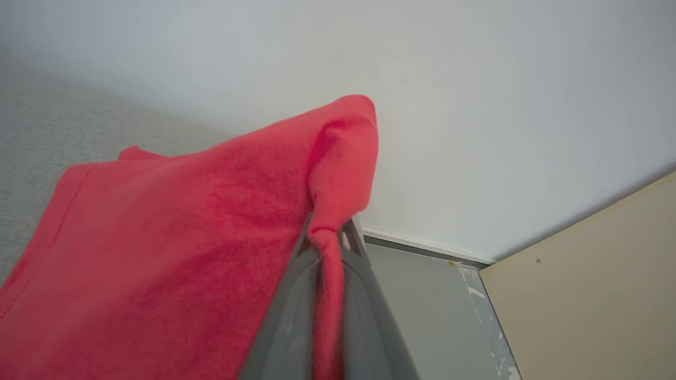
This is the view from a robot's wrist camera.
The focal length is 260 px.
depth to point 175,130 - 27 cm
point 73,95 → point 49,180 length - 11 cm
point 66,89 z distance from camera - 24 cm
